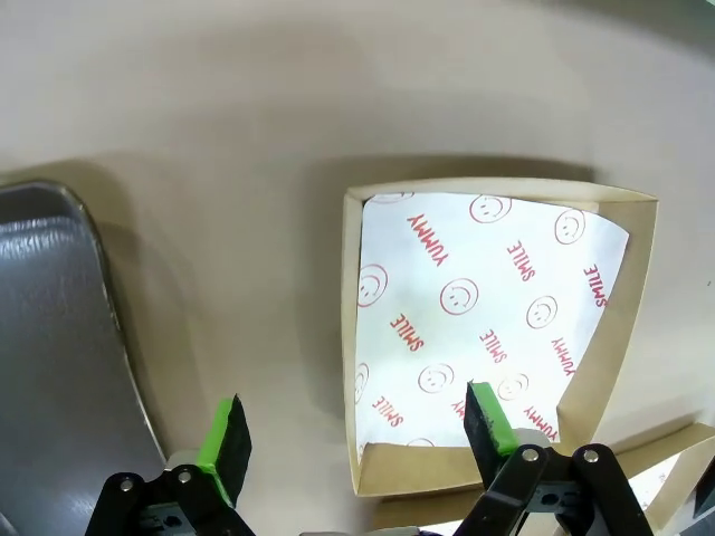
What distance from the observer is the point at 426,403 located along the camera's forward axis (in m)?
0.19

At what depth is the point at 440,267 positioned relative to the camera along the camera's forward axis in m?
0.17

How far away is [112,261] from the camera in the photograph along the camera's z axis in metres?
0.16

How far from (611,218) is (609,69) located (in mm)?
70

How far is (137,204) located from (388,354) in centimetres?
12.8

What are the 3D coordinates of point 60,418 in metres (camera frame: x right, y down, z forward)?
(-0.174, 0.085, 0.181)

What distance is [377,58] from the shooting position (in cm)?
13.7

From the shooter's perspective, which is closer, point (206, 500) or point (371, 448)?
point (206, 500)

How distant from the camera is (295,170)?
150mm

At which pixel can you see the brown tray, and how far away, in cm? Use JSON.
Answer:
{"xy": [56, 336], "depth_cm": 16.3}

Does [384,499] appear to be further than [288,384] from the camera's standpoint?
Yes

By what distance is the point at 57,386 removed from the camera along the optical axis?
0.569ft

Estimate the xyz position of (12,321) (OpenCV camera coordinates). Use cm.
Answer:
(-18.4, 2.5, 15.8)

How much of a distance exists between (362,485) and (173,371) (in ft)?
0.35

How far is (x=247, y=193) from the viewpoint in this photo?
0.497 ft

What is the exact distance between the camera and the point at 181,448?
0.638 feet

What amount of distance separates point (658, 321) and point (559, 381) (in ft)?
0.25

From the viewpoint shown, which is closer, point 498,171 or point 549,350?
point 498,171
